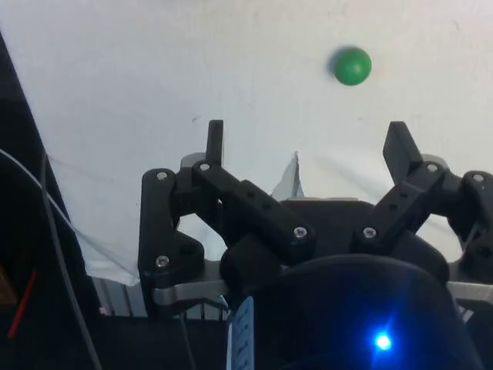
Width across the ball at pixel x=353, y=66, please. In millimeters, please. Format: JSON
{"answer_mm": 42}
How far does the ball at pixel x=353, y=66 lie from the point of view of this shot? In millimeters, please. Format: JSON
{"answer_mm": 543}
